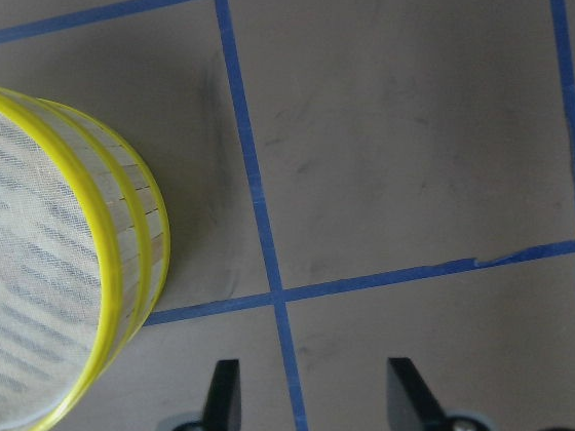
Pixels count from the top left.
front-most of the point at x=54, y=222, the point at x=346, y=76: the point at x=54, y=222
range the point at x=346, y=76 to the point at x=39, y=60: 232 mm
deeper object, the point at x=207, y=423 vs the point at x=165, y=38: the point at x=165, y=38
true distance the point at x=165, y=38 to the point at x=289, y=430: 323 mm
